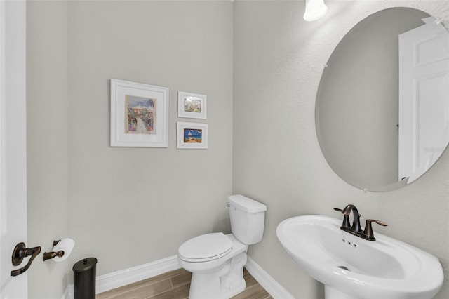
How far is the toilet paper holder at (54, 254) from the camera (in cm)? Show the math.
Edge pixels: (42, 257), (64, 251)
Actual size ~ 8.5 cm
Size in pixels = sqrt((64 - 42)**2 + (257 - 251)**2) = 23 px
Focal length ~ 190 px
Distance = focal length * actual size / size in pixels = 190 * 8.5 / 23 = 70.2 cm
